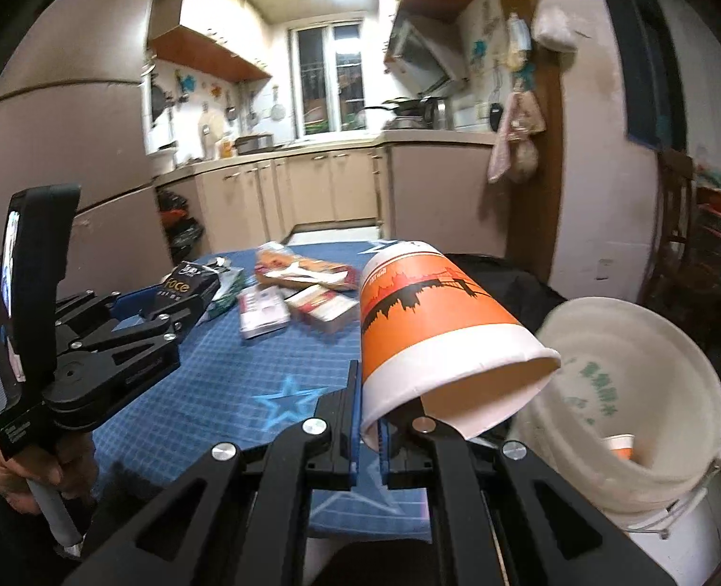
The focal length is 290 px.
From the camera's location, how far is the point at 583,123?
0.630m

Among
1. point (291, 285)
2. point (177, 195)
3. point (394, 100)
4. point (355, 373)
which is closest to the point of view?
point (355, 373)

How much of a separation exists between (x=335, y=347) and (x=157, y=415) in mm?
230

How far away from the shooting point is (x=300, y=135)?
2.677m

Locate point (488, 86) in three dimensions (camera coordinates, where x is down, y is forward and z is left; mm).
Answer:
(-1007, 1043, -611)

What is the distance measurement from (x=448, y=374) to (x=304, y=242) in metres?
2.391

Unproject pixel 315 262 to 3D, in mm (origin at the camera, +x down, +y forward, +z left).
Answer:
(-50, 470, 74)

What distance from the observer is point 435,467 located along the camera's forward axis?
6.3 cm

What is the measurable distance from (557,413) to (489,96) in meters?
1.453

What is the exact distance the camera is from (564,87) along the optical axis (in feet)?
1.906

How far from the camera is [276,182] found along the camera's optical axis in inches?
82.60

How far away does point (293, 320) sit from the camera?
0.391 meters

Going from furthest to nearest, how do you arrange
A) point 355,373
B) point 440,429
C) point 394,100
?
point 394,100, point 355,373, point 440,429

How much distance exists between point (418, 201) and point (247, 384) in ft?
3.233

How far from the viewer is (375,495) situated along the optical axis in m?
0.176

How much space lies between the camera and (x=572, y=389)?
0.313 m

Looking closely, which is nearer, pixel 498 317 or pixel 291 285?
pixel 498 317

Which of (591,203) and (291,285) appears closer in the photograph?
(291,285)

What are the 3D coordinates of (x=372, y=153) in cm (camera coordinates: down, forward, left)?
(-120.9, 231.8, -9.5)

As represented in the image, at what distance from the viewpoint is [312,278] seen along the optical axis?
1.456 feet

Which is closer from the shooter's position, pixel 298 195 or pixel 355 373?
pixel 355 373

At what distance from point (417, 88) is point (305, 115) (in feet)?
3.908

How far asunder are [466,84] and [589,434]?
1.834m
